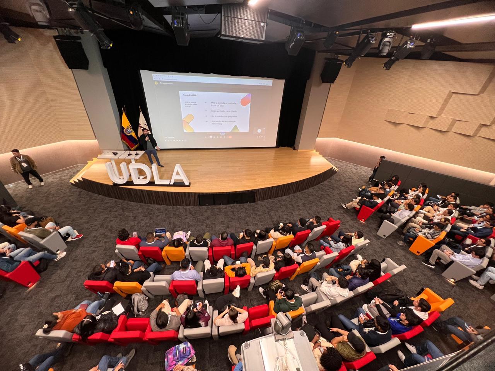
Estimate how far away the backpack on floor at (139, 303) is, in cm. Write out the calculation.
Edge pixels: (139, 293), (139, 316)
Real size ≈ 39.2 cm
Apparent size = 316 - 293 = 23 px
Focal length ≈ 190 px
Distance from the camera = focal length × real size / apparent size = 190 × 39.2 / 23 = 323.8 cm
